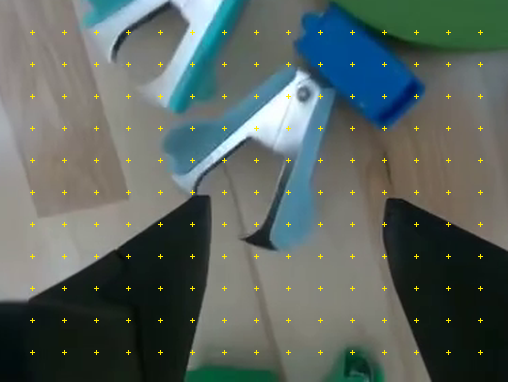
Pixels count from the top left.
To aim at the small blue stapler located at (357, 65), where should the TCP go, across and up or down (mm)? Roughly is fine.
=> right 16 / up 32
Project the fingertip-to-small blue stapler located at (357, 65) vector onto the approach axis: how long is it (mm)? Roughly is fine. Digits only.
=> 23
